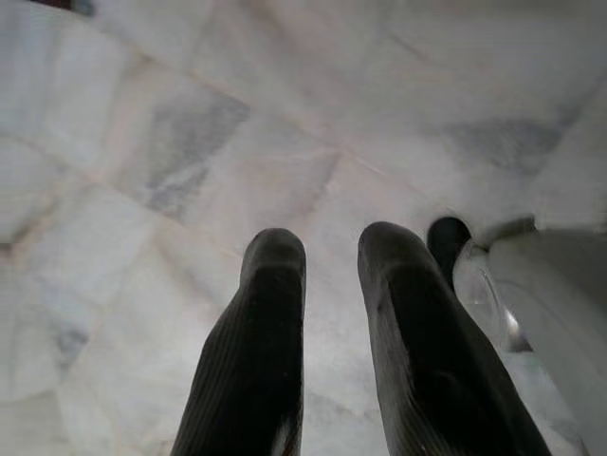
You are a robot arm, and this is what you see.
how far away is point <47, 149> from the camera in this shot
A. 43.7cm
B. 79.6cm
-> B
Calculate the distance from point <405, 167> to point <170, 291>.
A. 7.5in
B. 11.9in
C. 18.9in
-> C
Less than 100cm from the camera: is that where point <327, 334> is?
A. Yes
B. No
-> A
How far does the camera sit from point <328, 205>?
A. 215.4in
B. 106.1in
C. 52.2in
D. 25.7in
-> D
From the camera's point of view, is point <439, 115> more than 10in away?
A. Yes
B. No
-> A
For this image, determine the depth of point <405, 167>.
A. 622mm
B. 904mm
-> A
